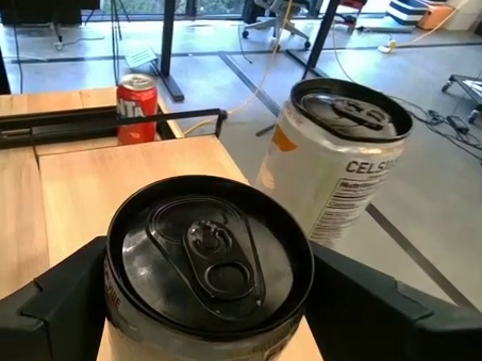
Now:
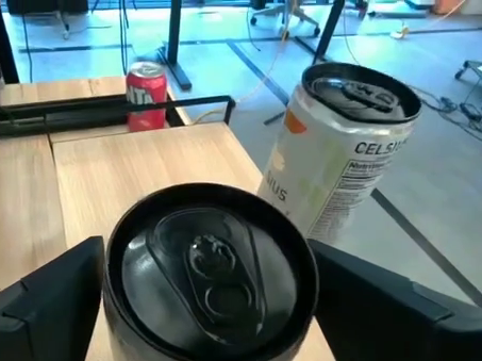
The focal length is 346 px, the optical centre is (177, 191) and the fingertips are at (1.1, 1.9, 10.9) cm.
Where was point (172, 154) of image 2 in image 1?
[163, 168]
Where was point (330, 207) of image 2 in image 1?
[321, 227]
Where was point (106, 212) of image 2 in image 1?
[93, 228]
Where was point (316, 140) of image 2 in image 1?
[306, 158]
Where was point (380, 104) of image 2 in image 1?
[371, 122]
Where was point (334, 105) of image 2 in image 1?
[323, 123]
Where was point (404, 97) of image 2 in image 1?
[395, 114]
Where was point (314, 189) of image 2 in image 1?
[305, 207]
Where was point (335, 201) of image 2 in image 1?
[326, 221]
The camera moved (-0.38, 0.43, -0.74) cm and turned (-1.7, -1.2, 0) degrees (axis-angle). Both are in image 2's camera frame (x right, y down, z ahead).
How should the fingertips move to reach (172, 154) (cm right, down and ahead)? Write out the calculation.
In image 1: (163, 168)
Lens distortion: small
Corrected for the turn = (163, 168) rotated by (1.7, 1.2, 0) degrees = (170, 158)
Shift in y = 158 - 154 = 4 px, too small to triangulate
Estimated depth ≈ 35.9 cm
Right of the camera = (x - centre x) * depth / focal length = (172 - 177) * 35.9 / 346 = -0.5 cm
Down from the camera = (y - centre y) * depth / focal length = (154 - 191) * 35.9 / 346 = -3.8 cm
Offset = (right, down, depth) - fingertips = (-0.5, -3.8, 35.9) - (1.1, 1.9, 10.9) = (-1.6, -5.7, 25.0) cm
Would closing now pinch that exact spot? no
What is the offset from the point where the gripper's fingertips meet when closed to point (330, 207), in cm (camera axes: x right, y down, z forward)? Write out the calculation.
In image 1: (321, 227)
Lens distortion: small
Corrected for the turn = (321, 227) rotated by (1.7, 1.2, 0) degrees = (329, 217)
Shift in y = 217 - 207 = 10 px
Pixels from centre = 217 - 191 = 26 px
Depth = (focal length * move down - pixels from centre * move ahead) / shift = (346 * 0.43 - 26 * (-0.74)) / 10 = (148.78 - (-19.24)) / 10 = 168.02 / 10 = 16.8 cm
Right of the camera = (x - centre x) * depth / focal length = (330 - 177) * 16.8 / 346 = 7.4 cm
Down from the camera = (y - centre y) * depth / focal length = (207 - 191) * 16.8 / 346 = 0.8 cm
Offset = (right, down, depth) - fingertips = (7.4, 0.8, 16.8) - (1.1, 1.9, 10.9) = (6.3, -1.1, 5.9) cm
Would closing now pinch that exact spot? no
